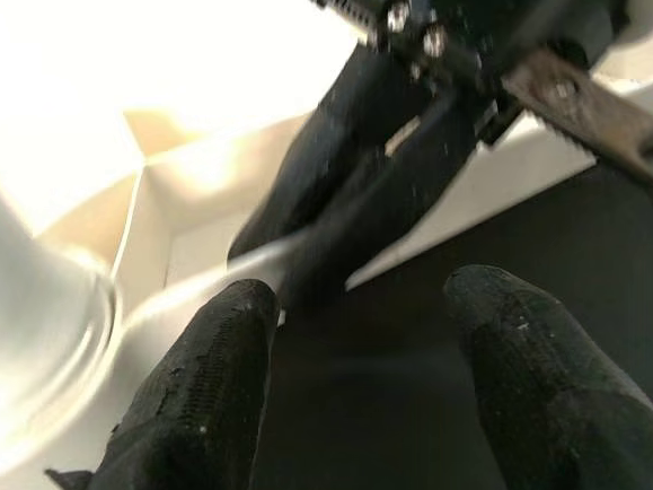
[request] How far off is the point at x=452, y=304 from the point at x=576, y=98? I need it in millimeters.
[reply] Approx. 51mm
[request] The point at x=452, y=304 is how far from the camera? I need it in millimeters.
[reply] Approx. 94mm
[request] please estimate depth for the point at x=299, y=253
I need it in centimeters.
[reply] Approx. 11.9cm
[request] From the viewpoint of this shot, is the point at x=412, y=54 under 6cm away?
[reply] No
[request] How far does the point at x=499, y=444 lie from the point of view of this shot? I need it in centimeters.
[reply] Approx. 7.3cm
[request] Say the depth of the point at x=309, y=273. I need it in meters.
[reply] Approx. 0.115m
